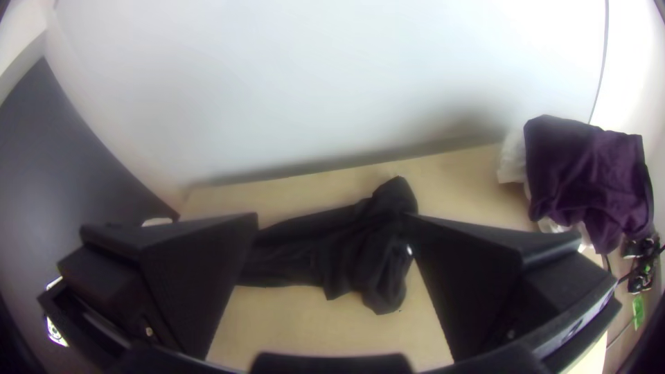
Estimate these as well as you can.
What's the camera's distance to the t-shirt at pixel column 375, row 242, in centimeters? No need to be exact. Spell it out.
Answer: Forty-one centimetres.
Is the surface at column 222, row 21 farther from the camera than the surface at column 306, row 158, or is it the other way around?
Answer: The surface at column 306, row 158.
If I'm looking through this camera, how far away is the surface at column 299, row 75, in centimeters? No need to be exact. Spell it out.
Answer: Fifty-six centimetres.
